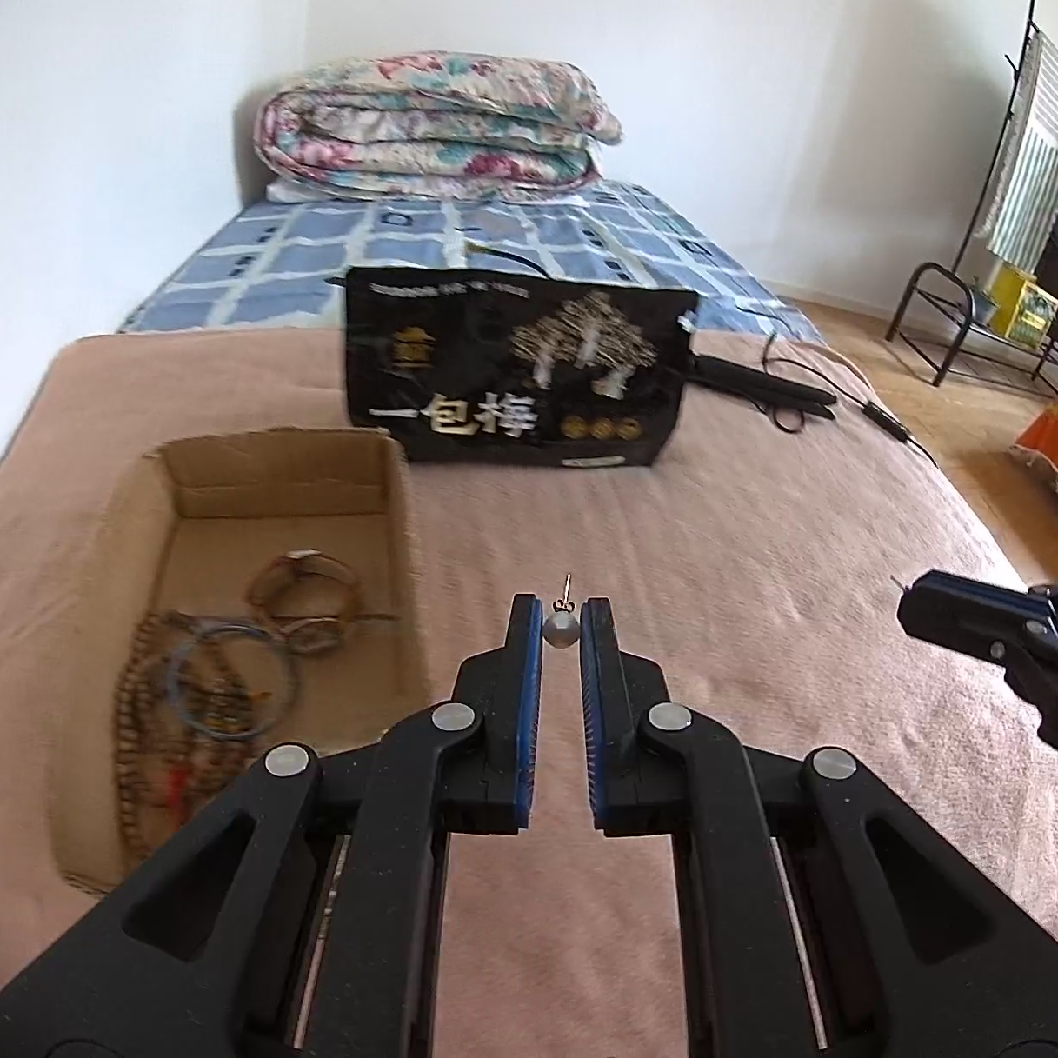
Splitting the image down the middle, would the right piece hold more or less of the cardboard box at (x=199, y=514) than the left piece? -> Less
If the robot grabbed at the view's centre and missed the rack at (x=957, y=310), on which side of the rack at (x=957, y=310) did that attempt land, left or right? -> Left
